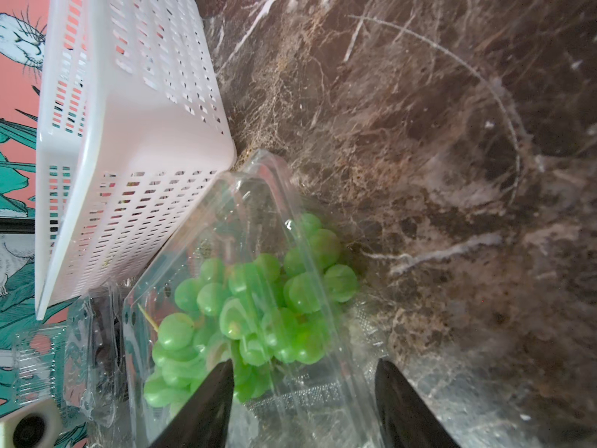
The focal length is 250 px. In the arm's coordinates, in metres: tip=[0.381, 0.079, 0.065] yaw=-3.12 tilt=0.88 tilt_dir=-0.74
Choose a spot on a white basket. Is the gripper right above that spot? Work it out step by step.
White basket: pixel (129, 117)
Where the gripper would land: (368, 339)
Gap right in the image ≈ -0.080 m
Gap up in the image ≈ 0.106 m
Image right, in the arm's axes = (cos(yaw), sin(yaw)) = (cos(-3.12), sin(-3.12)) = (-1.000, -0.022)
Image up, in the arm's axes = (-sin(yaw), cos(yaw)) = (0.022, -1.000)
Move = gap right × image right + gap up × image up = -0.080 × (-1.000, -0.022) + 0.106 × (0.022, -1.000) = (0.082, -0.104) m
New position = tip + move = (0.381, 0.079) + (0.082, -0.104) = (0.463, -0.025) m
Length of the move = √(0.082² + (-0.104)²) = 0.132 m
Lined up (within 0.02 m)? 0.132 ≥ 0.02, so no
